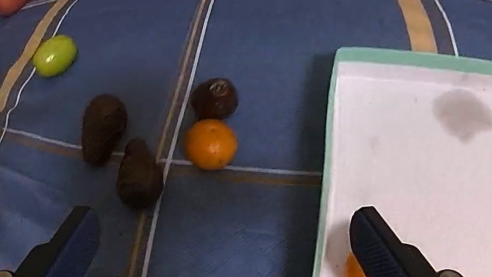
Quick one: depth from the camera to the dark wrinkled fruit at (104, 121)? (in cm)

24.9 centimetres

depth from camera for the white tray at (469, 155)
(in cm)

19.5 centimetres

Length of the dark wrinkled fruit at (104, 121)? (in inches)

2.2 inches

